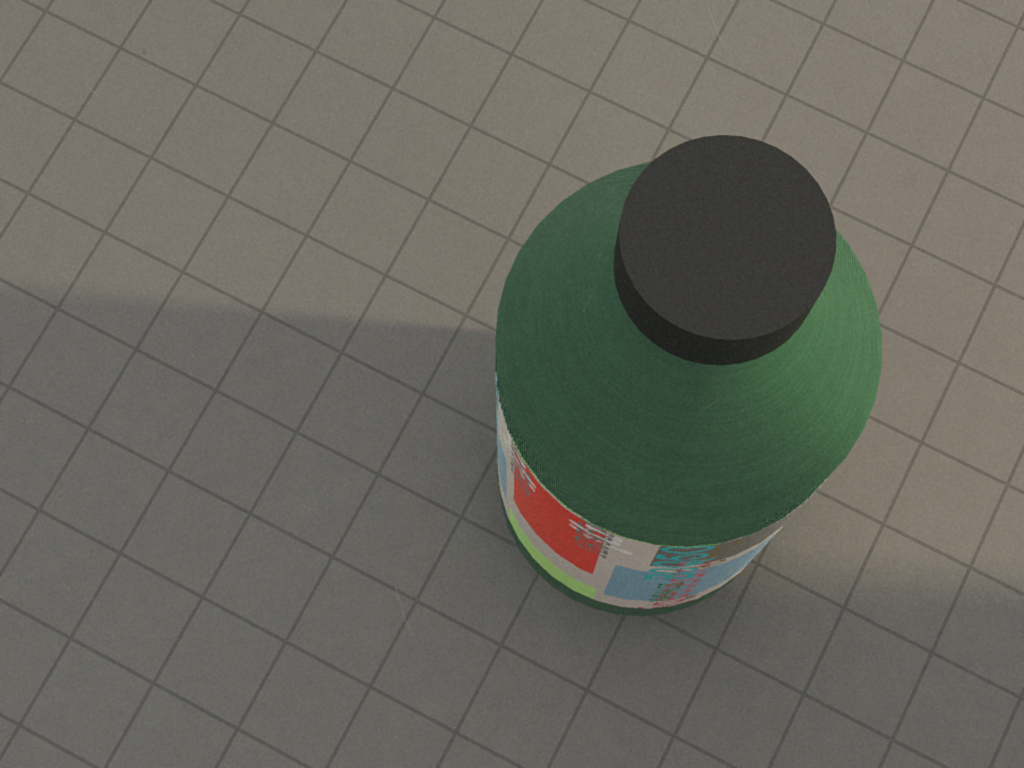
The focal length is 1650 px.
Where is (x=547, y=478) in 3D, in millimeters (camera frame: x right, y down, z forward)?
(6, 16, 279)

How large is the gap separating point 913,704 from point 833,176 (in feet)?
0.423

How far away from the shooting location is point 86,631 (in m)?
0.378

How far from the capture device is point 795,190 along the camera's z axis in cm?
22.9

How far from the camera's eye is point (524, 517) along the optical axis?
336 mm

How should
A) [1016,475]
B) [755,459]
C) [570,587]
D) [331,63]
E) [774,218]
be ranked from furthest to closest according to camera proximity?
[331,63] → [1016,475] → [570,587] → [755,459] → [774,218]

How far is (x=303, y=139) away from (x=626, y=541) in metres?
0.167

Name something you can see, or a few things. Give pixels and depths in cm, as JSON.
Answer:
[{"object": "bottle", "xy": [678, 372], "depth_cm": 24.4}]

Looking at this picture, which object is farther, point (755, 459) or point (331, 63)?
point (331, 63)

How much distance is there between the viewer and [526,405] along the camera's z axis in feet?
0.883

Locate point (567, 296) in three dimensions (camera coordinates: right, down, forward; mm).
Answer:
(9, -14, 258)

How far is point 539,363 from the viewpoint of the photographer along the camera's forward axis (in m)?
0.264

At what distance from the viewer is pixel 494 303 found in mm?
399

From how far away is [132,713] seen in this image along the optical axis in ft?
1.225

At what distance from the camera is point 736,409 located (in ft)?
0.817

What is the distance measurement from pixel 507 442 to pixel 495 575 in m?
0.089

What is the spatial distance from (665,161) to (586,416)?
47 millimetres

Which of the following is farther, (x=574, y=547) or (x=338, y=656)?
(x=338, y=656)
